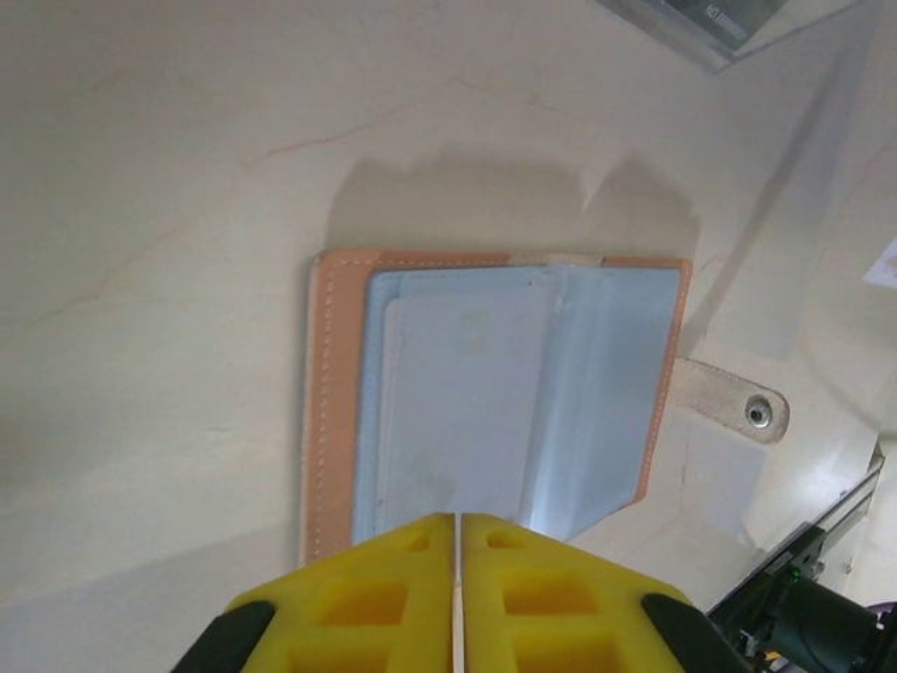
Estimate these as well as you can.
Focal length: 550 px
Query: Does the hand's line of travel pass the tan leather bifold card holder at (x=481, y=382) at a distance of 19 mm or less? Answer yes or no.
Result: yes
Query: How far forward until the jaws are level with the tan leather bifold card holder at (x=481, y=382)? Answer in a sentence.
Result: The tan leather bifold card holder at (x=481, y=382) lies ahead of the gripper tips, along the gripper axis, by 61 mm.
